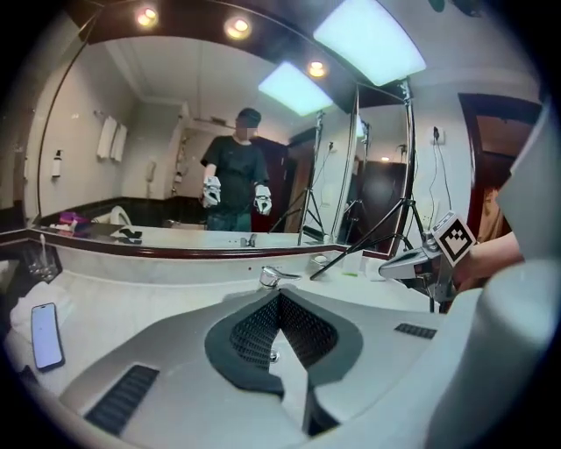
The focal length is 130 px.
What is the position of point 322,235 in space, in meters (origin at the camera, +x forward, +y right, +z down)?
(1.084, 0.369, 0.108)

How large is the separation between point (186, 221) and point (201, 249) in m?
1.798

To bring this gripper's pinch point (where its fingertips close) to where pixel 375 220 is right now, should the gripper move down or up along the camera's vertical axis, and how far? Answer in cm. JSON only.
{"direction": "up", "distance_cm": 6.9}

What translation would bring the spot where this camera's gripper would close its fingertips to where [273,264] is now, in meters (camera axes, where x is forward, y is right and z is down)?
(0.395, -0.026, 0.111)

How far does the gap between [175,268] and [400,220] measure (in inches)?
42.21

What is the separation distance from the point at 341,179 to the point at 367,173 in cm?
21.8

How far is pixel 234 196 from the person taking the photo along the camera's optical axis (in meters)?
1.011

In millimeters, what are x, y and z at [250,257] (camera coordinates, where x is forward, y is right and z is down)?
(441, -97, 119)

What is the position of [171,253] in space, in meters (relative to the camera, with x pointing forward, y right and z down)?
(0.317, -0.311, 0.091)

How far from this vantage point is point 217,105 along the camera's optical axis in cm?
133.6

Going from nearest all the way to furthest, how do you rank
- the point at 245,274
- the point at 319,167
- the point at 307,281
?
the point at 245,274 < the point at 307,281 < the point at 319,167

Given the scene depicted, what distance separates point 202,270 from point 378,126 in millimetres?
1387

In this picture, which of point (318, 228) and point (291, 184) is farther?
point (291, 184)

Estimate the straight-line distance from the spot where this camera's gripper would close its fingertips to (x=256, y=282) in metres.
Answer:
0.404

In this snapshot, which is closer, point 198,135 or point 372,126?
point 372,126

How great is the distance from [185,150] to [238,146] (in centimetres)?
130.3

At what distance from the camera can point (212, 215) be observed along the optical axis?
97.9 centimetres

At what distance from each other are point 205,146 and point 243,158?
49.78 inches

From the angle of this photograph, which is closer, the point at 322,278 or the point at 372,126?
the point at 322,278

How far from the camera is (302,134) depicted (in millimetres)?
1612

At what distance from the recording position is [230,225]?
107.1 cm

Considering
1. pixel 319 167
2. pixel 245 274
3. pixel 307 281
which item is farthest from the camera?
pixel 319 167

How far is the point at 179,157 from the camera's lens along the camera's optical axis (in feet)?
5.029

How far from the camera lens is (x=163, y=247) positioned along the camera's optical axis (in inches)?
12.15

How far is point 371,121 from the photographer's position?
29.78 inches

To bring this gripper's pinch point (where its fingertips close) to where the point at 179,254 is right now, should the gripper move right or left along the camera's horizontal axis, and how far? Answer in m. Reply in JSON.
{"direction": "left", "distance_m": 0.298}

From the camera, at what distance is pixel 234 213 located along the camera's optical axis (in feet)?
3.485
